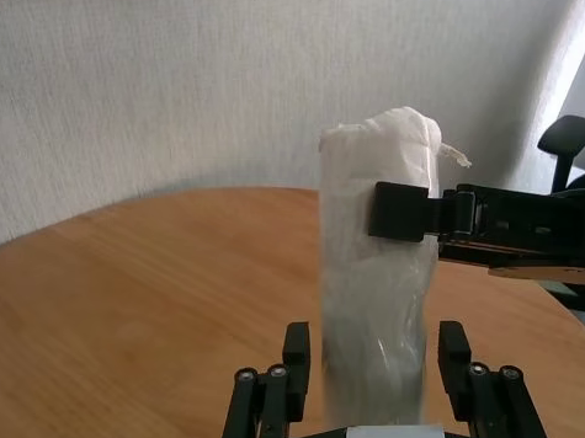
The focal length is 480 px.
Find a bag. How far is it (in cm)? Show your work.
Location: (376, 273)
Edge pixels: (320, 266), (435, 266)
Span in the image = 435 - 320 = 115 px
Actual span: about 3.8 cm
Depth = focal length * actual span / span in the image = 480 * 3.8 / 115 = 15.9 cm
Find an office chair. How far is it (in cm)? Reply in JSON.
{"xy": [573, 138], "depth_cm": 103.7}
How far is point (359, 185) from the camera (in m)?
0.160
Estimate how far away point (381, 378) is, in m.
0.156
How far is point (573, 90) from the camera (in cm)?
119.2
